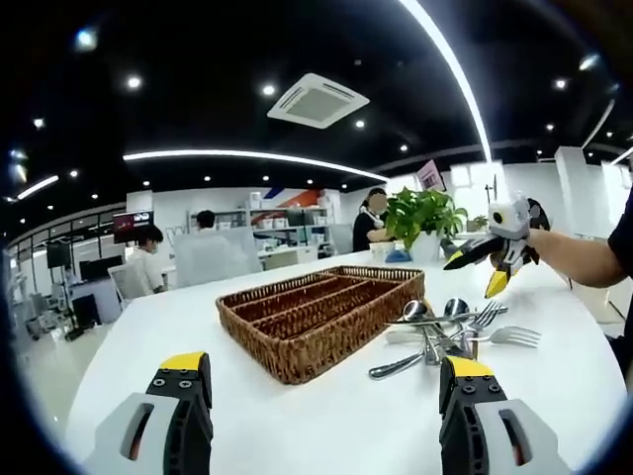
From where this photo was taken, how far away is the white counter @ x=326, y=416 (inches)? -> Roughly 4.9 in
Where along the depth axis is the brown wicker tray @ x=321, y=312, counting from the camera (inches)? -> Roughly 12.1 in
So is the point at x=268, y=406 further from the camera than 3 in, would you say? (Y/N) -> Y
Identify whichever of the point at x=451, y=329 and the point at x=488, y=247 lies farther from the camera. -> The point at x=488, y=247
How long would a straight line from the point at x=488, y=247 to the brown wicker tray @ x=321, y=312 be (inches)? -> Roughly 12.1 in
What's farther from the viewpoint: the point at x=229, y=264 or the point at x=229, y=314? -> The point at x=229, y=264
